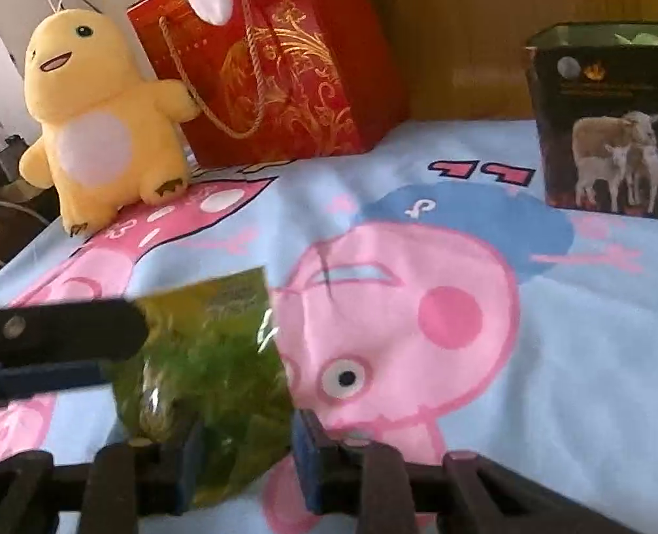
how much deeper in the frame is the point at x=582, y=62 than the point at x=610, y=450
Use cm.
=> 6.8 centimetres
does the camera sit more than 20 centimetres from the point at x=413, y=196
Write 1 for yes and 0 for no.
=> 1
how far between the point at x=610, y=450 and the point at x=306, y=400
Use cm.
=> 10.9 centimetres
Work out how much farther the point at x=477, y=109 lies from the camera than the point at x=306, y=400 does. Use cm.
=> 23.7 centimetres
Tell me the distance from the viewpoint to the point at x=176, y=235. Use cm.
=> 33.8 centimetres
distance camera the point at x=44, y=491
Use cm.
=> 6.8 centimetres
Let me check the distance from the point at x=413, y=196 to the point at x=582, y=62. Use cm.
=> 13.3 centimetres
